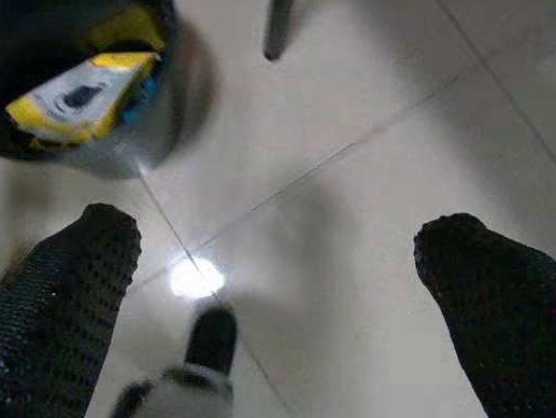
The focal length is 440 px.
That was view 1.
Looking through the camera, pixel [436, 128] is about 664 millimeters away.
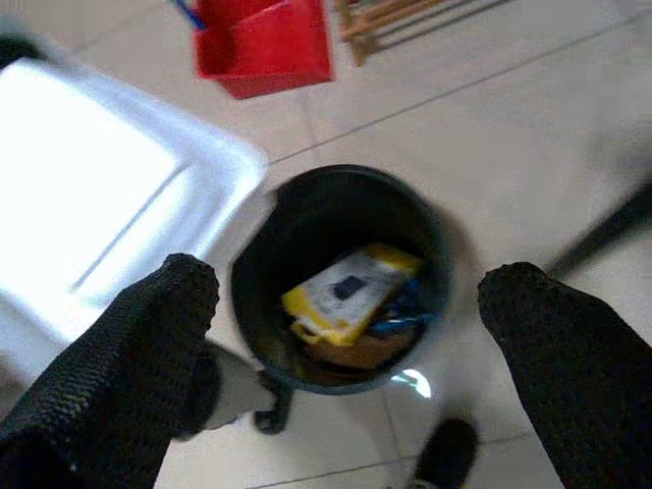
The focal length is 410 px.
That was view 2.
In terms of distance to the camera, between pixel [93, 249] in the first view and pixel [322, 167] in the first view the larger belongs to pixel [322, 167] in the first view.
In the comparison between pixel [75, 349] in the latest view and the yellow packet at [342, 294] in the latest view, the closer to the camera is pixel [75, 349] in the latest view.
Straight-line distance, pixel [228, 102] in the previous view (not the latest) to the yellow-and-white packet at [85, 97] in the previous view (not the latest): 203 millimeters.
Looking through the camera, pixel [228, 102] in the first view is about 644 millimeters away.
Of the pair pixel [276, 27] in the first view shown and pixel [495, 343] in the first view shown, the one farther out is pixel [276, 27] in the first view shown.
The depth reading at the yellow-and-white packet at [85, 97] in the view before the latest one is 548 millimeters.
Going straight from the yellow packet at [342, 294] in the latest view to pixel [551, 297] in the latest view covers 535 millimeters.
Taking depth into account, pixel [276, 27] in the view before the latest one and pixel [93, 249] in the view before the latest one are 553 millimeters apart.
